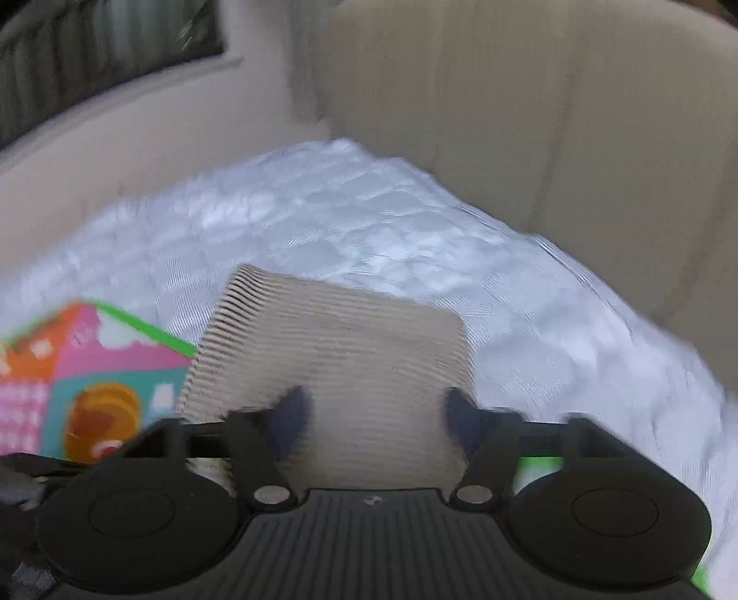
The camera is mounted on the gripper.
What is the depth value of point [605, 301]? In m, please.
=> 0.284
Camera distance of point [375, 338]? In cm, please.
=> 15.8
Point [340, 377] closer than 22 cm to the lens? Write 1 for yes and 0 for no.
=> 1
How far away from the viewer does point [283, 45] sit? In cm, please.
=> 102.7
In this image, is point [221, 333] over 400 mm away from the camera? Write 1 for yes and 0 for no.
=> 0
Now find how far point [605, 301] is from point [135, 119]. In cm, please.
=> 149.5
